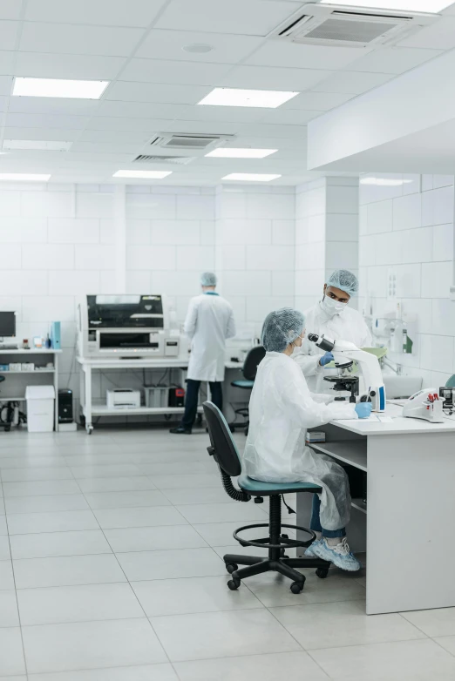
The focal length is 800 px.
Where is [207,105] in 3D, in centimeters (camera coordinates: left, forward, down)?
(12, 486, -143)

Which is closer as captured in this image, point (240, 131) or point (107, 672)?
point (107, 672)

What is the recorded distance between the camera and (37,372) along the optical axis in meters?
8.24

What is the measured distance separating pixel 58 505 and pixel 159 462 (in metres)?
1.50

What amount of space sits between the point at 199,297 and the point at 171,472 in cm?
215

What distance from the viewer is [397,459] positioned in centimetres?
332

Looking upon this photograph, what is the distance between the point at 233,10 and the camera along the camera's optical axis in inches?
126

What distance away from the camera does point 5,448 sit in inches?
276

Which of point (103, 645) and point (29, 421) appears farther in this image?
point (29, 421)

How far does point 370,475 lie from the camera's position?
10.8 feet

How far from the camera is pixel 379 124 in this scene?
14.1ft

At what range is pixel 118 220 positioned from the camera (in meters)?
8.39

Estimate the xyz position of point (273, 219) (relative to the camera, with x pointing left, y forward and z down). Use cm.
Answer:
(-49, 856, -130)

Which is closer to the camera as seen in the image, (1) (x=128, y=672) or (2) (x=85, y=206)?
(1) (x=128, y=672)

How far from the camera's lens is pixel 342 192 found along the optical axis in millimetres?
7770

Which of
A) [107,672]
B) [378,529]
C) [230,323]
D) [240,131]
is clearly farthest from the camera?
[230,323]

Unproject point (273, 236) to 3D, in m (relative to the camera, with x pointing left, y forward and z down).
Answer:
(-0.49, 8.55, -1.11)

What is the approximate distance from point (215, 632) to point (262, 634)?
184mm

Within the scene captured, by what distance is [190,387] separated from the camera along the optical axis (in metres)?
7.73

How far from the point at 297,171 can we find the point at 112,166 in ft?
5.68

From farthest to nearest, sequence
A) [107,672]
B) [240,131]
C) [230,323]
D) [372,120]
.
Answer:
1. [230,323]
2. [240,131]
3. [372,120]
4. [107,672]

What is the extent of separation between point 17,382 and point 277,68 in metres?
5.17

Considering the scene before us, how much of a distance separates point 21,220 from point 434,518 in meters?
6.05
